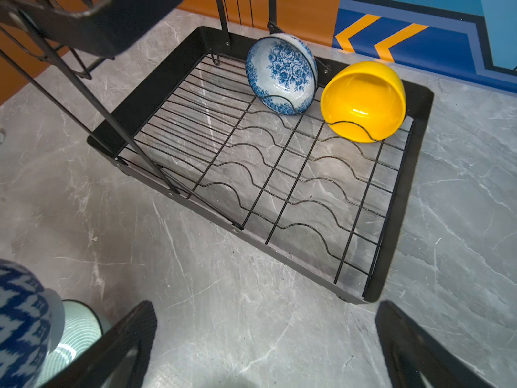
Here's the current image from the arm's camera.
Q1. In the frame, which way do you look from the dish rack near (307, 193) to find the blue-white floral bowl near (281, 68): down or up?
[1] down
[2] up
A1. 2

Q2. Would you say the blue-white floral bowl near (281, 68) sits to the right of the claw?
[1] No
[2] Yes
A2. 2

Q3. If the robot picked up the blue-white floral bowl near (281, 68), would it need to carry it left or right to reach the yellow bowl near (364, 96)?
[1] left
[2] right
A3. 2

Q4. Hey, in this wrist-cam shot, is the dish rack near (307, 193) down or up from the yellow bowl near (364, 96)?
[1] up
[2] down
A4. 2

Q5. Lateral avoidance of the dish rack near (307, 193): which direction should the gripper move?
[1] right
[2] left
A5. 2

